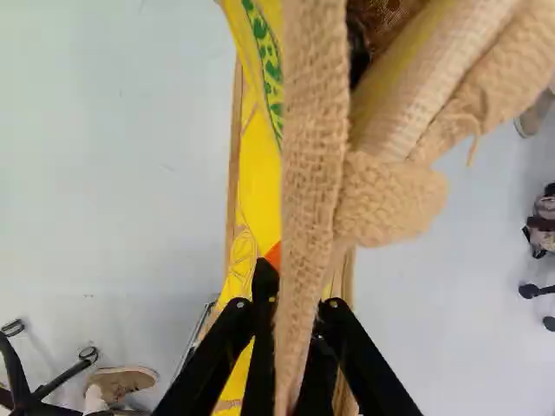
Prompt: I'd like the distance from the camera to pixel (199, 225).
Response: 0.879 meters

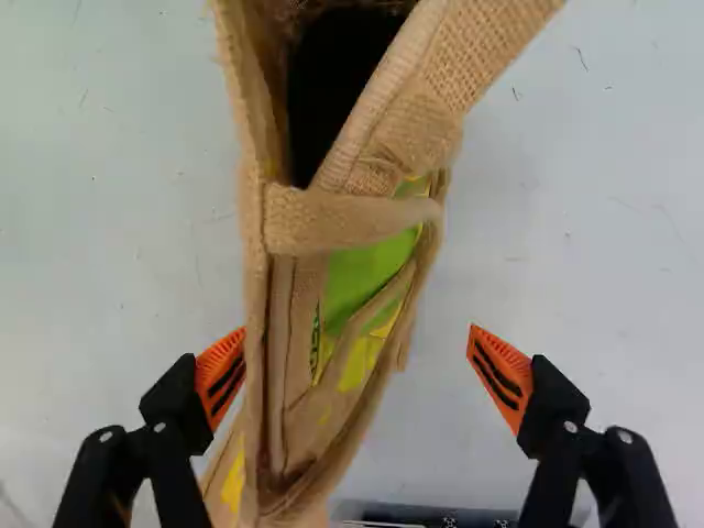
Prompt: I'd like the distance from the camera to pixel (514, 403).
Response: 0.125 meters

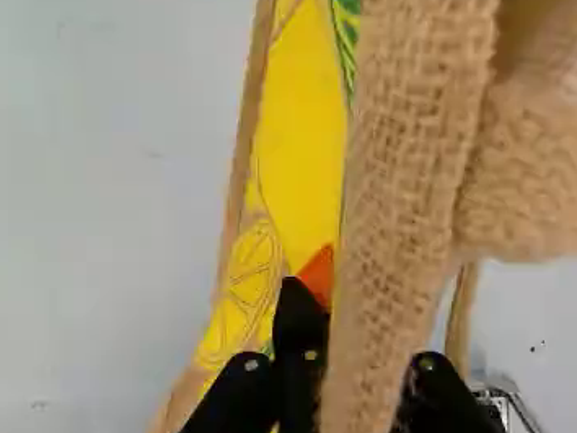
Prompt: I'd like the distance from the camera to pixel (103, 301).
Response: 0.932 meters

